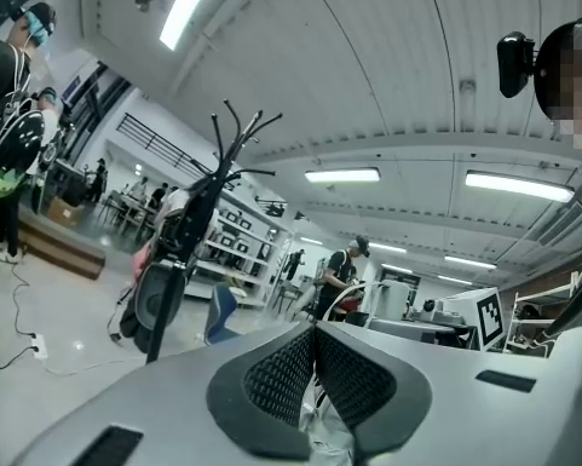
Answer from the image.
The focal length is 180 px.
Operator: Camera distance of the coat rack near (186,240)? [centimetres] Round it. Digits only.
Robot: 67
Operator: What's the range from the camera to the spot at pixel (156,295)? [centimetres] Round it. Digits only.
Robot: 114
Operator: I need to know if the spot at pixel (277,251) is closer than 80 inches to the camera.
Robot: no
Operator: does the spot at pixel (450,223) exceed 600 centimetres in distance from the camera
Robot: no
